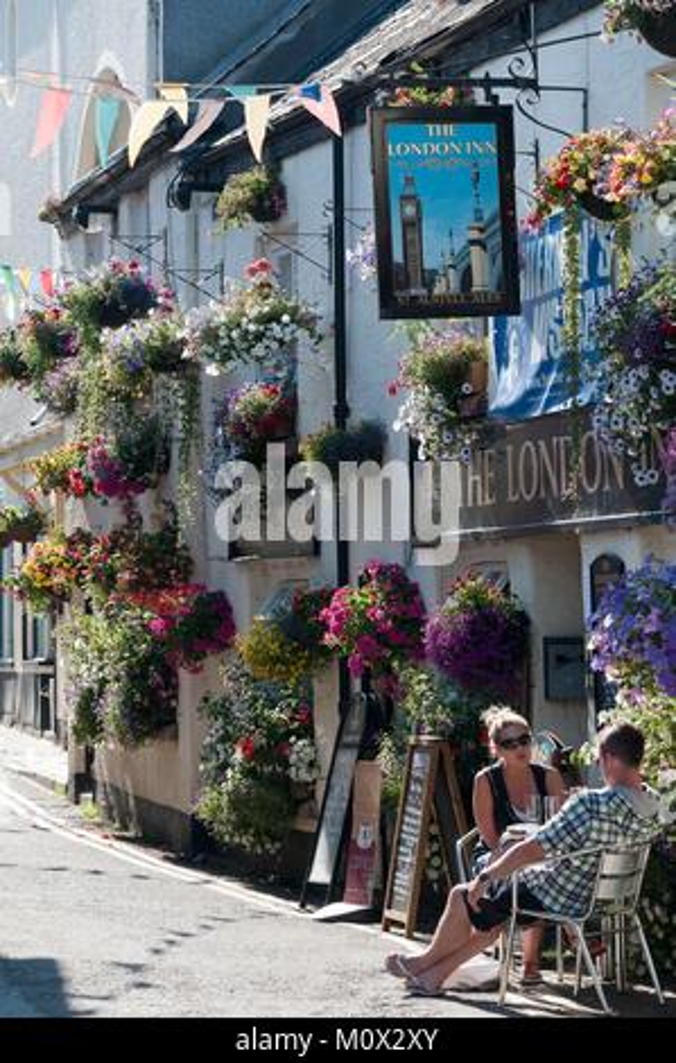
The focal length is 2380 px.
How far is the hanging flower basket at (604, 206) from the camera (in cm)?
1326.6
